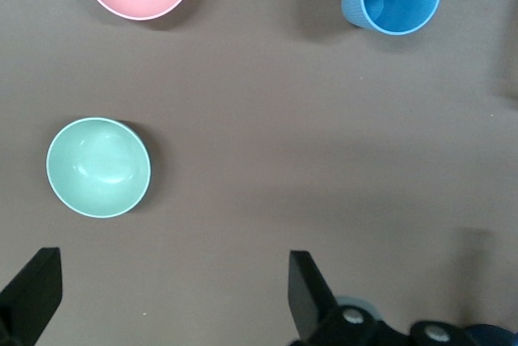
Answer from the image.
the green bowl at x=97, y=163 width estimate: 13.5 centimetres
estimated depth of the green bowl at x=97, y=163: 54.8 centimetres
